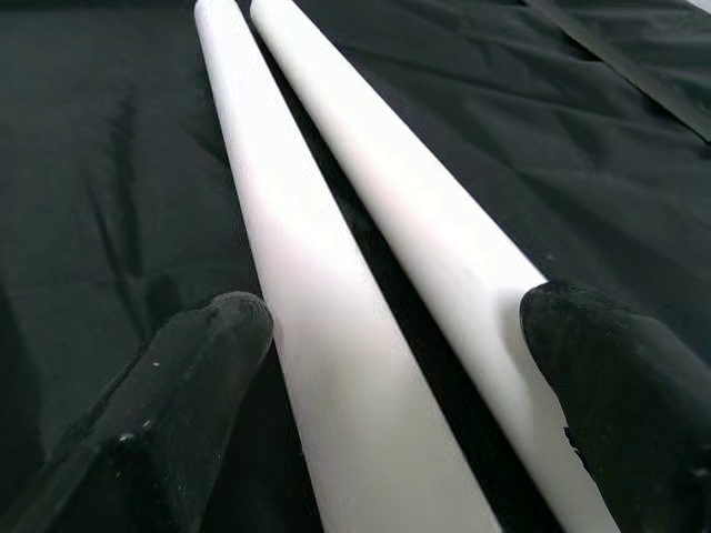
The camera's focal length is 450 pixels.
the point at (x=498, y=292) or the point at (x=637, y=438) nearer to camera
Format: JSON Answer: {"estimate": "point at (x=637, y=438)"}
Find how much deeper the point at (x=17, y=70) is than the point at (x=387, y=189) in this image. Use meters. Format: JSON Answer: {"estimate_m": 0.073}
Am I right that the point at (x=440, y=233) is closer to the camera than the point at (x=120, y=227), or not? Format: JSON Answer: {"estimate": true}
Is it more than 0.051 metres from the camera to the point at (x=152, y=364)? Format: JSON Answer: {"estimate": true}
